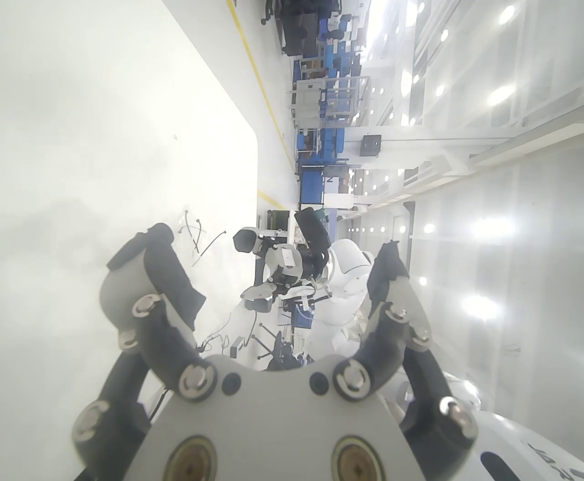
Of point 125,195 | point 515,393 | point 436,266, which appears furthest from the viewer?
point 436,266

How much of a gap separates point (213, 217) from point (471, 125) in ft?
19.570

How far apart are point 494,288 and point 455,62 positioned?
467.1 centimetres

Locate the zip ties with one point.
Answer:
(213, 243)

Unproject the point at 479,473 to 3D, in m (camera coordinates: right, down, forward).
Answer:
(0.247, 0.292, 0.252)

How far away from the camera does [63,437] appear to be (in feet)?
0.673

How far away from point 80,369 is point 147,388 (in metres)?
0.133

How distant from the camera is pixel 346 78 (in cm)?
446.0

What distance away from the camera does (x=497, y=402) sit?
129.00 inches

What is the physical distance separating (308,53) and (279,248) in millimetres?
4784

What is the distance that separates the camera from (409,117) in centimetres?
526.6

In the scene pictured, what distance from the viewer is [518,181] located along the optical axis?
11.784 ft

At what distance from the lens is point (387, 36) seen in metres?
4.593

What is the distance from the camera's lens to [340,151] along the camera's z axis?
5.210 metres

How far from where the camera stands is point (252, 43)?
7.831ft

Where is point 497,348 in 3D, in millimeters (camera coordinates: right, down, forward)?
(3662, 1846, 3430)

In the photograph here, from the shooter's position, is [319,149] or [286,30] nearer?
[286,30]

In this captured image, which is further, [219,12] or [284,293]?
[219,12]
